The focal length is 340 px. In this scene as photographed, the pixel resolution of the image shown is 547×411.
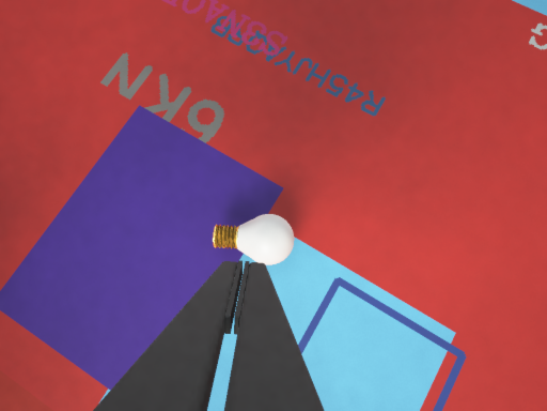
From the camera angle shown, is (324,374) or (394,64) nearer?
(324,374)

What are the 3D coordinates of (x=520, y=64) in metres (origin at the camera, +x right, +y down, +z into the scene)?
(0.146, -0.083, 0.204)

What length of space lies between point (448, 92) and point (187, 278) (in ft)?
0.594

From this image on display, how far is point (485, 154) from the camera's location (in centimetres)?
19.2

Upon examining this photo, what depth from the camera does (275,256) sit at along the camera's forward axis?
161mm

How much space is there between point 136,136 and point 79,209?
0.051 meters

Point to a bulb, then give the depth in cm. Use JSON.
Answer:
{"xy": [258, 239], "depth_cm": 16.0}

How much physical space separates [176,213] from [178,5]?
0.442ft

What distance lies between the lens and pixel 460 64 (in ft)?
0.672

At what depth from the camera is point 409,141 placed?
0.638ft

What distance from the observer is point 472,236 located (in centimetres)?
18.2

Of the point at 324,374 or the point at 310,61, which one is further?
the point at 310,61

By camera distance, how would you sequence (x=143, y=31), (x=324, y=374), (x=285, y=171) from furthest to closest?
1. (x=143, y=31)
2. (x=285, y=171)
3. (x=324, y=374)

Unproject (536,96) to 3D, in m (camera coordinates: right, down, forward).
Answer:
(0.152, -0.063, 0.199)

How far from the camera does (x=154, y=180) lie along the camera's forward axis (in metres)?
0.193

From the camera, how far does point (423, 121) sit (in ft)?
0.647

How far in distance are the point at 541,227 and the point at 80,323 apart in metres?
0.245

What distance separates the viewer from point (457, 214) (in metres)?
0.185
